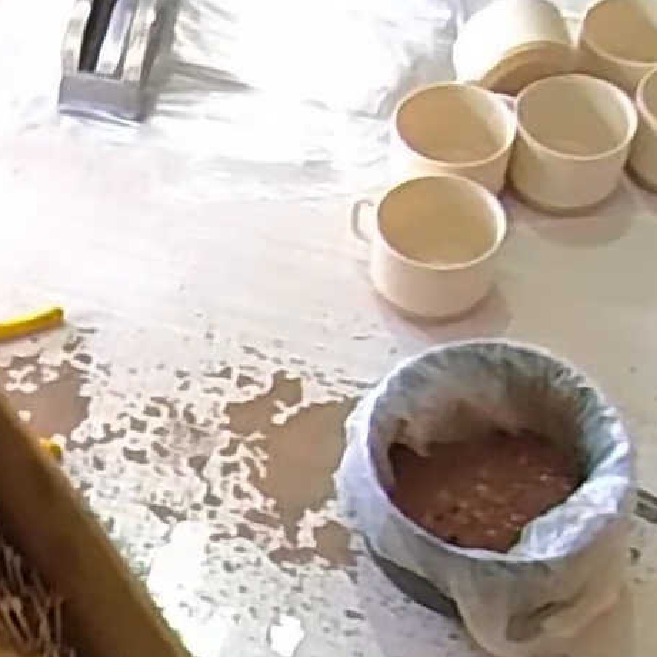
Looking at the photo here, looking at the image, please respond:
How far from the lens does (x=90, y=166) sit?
0.932 metres

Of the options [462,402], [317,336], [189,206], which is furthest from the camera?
[189,206]

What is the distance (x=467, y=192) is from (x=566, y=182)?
8.6 cm

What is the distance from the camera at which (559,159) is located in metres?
0.864

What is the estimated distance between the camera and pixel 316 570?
2.309ft

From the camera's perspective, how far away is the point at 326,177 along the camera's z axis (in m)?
0.929

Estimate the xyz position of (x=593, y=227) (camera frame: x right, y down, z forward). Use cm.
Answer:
(20.3, -7.6, 90.2)

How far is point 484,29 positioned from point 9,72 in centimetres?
40.4

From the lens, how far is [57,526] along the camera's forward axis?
41.9cm

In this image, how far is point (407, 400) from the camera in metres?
0.660

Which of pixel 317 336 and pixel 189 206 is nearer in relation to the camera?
pixel 317 336

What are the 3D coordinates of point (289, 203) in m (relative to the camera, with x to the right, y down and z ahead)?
(-0.032, -0.099, 0.914)

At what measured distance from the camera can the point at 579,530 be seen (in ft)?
1.985

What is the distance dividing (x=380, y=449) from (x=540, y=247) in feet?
0.994

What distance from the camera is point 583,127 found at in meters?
0.881

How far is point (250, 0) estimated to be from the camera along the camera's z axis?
1.044m

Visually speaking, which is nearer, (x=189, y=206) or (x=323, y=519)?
(x=323, y=519)

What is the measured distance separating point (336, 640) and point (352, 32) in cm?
55.9

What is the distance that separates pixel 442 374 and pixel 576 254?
0.840 ft

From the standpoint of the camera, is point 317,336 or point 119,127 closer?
point 317,336

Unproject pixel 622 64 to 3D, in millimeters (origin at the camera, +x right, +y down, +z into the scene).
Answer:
(224, -201, 914)

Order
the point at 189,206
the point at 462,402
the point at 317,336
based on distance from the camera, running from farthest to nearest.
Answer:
the point at 189,206, the point at 317,336, the point at 462,402

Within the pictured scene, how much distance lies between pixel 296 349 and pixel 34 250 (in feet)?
0.726
